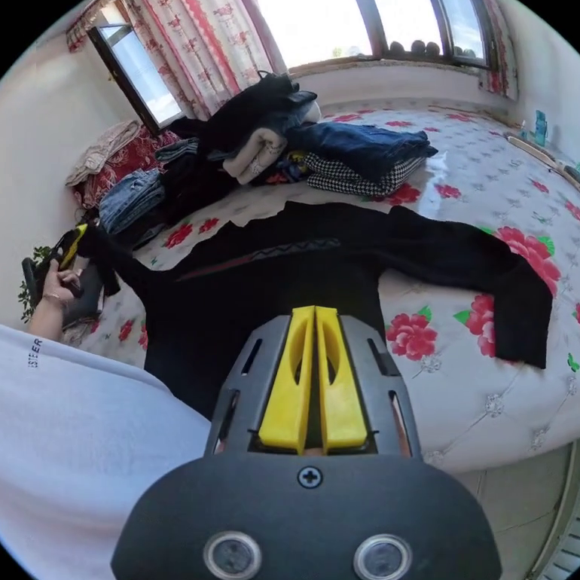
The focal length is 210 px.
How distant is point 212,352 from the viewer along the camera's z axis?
15.29 inches

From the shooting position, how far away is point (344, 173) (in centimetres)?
52.8

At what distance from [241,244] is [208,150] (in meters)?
0.416

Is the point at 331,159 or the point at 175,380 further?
the point at 331,159

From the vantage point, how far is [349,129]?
471 millimetres

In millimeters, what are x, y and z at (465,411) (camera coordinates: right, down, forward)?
(243, 162, 196)

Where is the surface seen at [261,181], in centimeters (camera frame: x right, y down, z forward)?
(-11.5, -41.9, 76.8)

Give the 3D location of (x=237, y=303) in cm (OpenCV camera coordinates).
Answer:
(-10.9, 2.8, 43.2)

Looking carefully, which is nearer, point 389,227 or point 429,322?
point 429,322

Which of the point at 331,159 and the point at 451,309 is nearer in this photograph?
the point at 451,309

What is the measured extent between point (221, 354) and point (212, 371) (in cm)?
3.8

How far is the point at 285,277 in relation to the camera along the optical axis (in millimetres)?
437

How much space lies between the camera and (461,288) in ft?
1.000

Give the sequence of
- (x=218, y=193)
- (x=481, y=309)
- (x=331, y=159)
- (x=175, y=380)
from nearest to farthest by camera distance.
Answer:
1. (x=481, y=309)
2. (x=175, y=380)
3. (x=331, y=159)
4. (x=218, y=193)

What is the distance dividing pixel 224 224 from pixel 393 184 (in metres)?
0.539

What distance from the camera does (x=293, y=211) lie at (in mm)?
570

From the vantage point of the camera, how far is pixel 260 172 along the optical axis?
0.714 meters

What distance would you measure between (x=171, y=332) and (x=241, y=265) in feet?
0.777

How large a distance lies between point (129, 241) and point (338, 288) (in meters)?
1.044

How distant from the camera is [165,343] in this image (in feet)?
1.488

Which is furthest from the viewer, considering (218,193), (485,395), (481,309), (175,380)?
(218,193)

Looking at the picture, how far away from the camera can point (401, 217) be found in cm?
39.1

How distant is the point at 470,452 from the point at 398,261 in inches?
12.95
